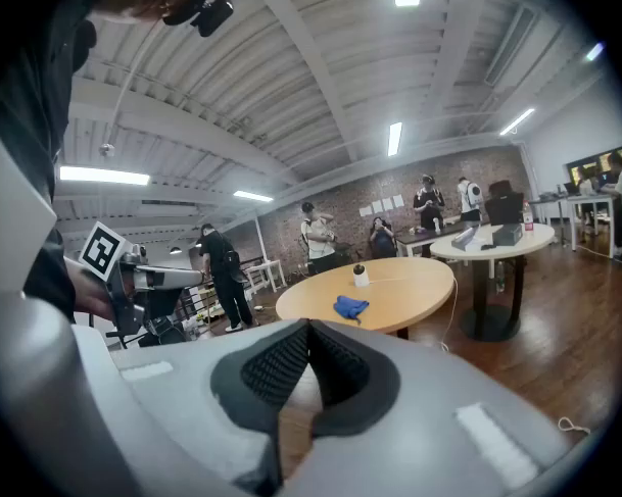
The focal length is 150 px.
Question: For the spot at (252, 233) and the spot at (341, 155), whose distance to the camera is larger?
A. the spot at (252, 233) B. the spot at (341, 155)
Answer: A.

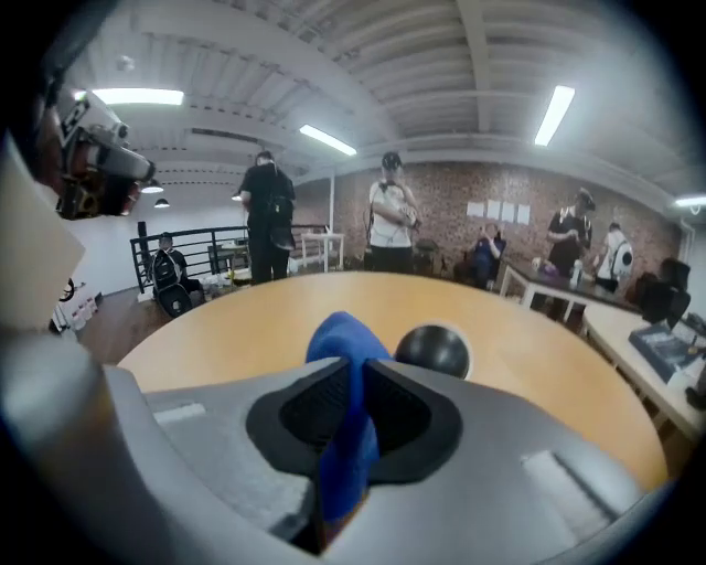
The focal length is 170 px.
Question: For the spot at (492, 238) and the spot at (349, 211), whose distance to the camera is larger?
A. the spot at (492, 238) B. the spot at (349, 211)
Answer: B.

